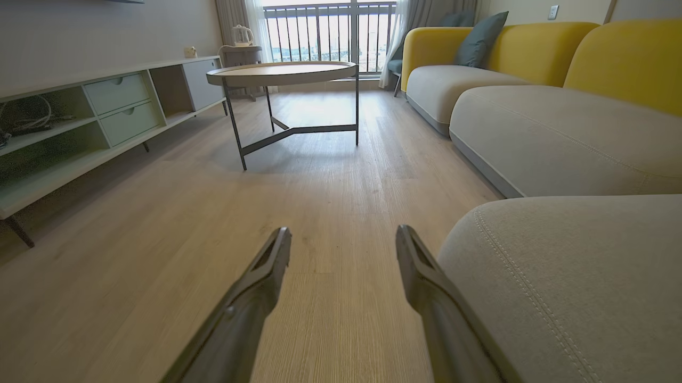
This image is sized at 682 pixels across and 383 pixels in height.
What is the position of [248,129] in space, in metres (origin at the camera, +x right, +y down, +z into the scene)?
(-0.691, -0.455, 1.966)

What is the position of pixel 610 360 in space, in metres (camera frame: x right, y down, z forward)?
(0.216, 0.136, 0.195)

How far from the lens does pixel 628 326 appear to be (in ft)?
0.679

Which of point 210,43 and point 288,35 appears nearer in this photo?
point 210,43

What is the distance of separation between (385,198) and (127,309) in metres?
0.892

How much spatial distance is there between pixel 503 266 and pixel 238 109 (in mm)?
2657

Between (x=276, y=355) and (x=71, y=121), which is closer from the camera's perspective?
(x=276, y=355)

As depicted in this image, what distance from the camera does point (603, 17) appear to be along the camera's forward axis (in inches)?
51.40

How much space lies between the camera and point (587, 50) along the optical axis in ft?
3.723

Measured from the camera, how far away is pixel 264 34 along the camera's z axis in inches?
118.15

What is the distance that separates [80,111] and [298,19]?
2.598m

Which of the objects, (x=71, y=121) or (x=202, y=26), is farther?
(x=202, y=26)

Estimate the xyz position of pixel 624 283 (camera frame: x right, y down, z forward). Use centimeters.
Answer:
(27.5, 9.1, 24.0)

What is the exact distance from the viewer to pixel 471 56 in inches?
76.31

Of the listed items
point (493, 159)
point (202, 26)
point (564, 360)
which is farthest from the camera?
point (202, 26)

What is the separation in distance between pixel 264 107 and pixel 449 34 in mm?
1771

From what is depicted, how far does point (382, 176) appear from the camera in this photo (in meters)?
1.222

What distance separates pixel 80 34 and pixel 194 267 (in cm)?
164.3

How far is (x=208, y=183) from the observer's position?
4.142 ft

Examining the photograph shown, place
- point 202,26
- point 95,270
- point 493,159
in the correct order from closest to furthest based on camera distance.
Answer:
1. point 95,270
2. point 493,159
3. point 202,26

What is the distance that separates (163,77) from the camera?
1727 millimetres

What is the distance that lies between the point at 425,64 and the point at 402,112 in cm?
55.6

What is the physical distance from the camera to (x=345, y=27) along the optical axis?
3051 millimetres
